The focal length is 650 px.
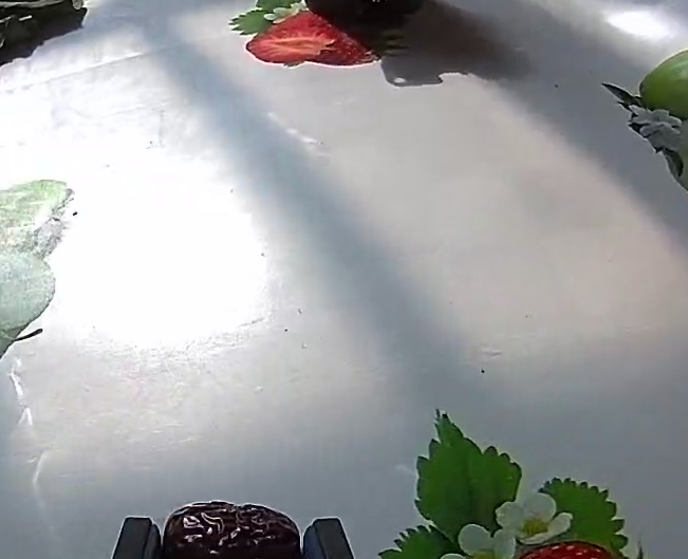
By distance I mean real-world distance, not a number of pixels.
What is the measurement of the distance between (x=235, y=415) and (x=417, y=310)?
53mm

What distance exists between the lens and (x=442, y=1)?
0.957 ft

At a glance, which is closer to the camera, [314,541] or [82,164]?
[314,541]

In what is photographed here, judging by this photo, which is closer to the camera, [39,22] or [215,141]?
[215,141]

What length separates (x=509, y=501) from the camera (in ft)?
0.423

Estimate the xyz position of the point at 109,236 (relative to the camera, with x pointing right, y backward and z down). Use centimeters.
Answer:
(-7.2, -19.1, -1.4)

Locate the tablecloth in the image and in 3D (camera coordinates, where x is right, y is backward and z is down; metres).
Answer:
(236, 295), at (-0.029, -0.171, 0.004)

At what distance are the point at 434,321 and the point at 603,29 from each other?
0.190 m

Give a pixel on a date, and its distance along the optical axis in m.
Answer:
(233, 548), 0.108 m

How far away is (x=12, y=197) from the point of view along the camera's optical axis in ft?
0.689

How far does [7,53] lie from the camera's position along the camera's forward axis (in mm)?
297

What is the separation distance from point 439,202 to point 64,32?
232mm

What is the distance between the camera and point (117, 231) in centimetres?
19.2

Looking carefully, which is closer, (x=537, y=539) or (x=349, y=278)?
(x=537, y=539)

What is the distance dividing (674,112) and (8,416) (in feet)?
0.812

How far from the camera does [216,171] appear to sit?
20.8cm

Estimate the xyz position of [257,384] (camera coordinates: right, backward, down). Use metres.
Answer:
(-0.020, -0.152, 0.025)

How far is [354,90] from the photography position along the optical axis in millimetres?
238

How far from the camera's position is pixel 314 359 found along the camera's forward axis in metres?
0.156
